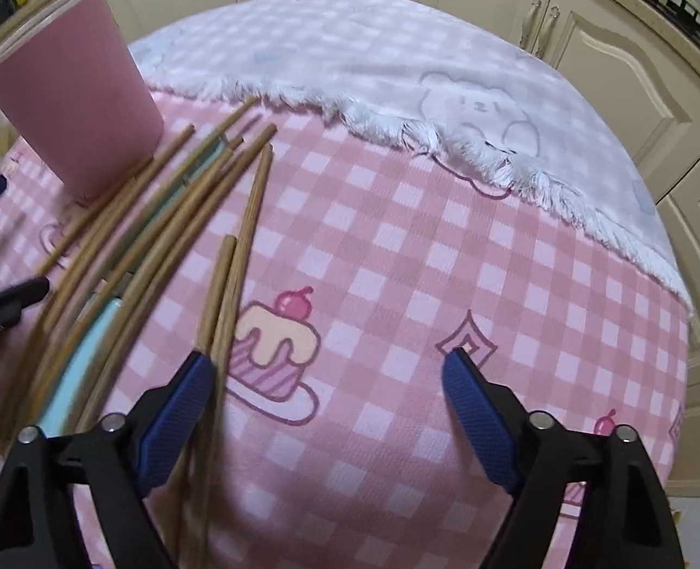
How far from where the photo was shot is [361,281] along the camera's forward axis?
137mm

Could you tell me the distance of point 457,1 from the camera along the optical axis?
58.2cm

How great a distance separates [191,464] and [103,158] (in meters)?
0.160

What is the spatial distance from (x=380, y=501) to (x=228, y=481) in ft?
0.188

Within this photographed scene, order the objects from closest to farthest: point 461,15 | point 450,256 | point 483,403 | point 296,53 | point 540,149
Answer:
point 483,403
point 450,256
point 540,149
point 296,53
point 461,15

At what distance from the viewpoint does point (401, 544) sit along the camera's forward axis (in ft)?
0.323

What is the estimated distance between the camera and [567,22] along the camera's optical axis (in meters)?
0.383

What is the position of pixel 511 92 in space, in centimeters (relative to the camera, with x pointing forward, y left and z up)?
(18.1, -11.2, 12.7)

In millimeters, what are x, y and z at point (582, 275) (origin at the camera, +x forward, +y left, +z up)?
(138, -116, 2)

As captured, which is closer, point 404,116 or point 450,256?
point 450,256

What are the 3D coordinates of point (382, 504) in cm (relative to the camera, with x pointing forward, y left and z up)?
(10.5, -1.3, -8.2)

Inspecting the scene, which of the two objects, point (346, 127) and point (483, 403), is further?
point (346, 127)

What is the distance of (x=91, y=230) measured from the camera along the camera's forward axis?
0.472 feet

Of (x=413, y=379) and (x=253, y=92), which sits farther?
(x=253, y=92)

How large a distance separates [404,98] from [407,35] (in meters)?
0.091

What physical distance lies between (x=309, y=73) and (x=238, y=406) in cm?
19.3

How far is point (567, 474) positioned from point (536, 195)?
0.456ft

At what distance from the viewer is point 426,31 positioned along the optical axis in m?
0.209

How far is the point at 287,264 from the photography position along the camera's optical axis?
139 mm

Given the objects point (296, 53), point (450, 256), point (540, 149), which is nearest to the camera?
point (450, 256)

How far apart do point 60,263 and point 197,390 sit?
0.128m

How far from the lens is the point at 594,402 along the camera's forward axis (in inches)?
4.56

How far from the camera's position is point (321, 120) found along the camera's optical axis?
0.559ft
